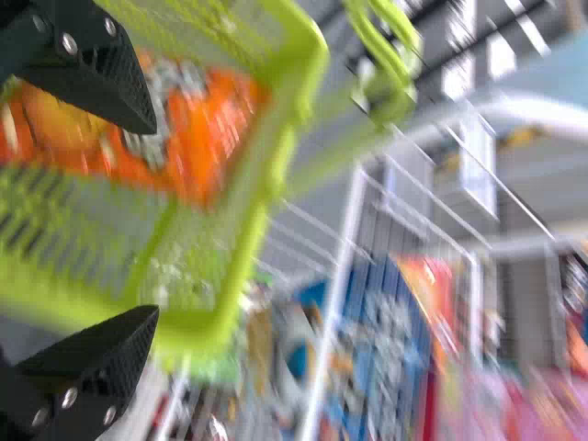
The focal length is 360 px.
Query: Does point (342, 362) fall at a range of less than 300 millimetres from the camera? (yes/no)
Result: no
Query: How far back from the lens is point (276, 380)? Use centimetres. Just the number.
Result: 48
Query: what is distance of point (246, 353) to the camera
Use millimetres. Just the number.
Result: 546
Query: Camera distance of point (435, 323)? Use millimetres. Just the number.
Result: 450
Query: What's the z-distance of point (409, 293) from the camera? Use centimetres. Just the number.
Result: 46
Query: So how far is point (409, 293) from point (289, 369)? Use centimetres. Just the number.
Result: 19
